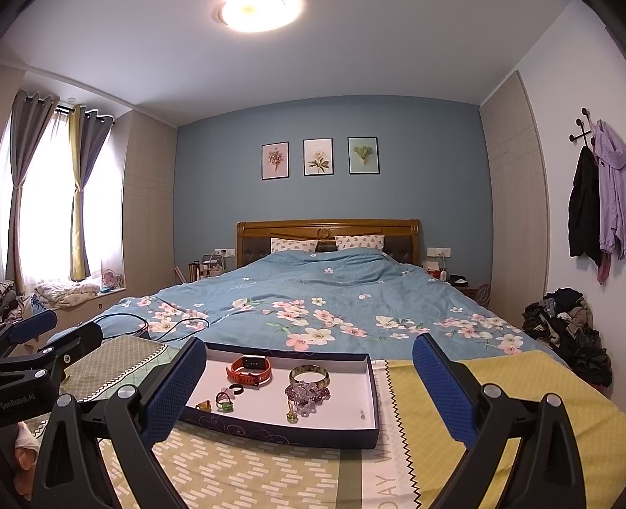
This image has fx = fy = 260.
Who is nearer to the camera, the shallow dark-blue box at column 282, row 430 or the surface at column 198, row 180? the shallow dark-blue box at column 282, row 430
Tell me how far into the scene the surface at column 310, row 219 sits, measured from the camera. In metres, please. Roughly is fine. around 2.51 metres
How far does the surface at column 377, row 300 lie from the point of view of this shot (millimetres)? around 1189 millimetres
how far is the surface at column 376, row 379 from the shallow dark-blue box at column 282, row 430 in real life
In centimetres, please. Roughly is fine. around 19 centimetres
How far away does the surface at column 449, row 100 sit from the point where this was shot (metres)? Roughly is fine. around 2.16 metres
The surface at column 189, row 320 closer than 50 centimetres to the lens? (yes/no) no
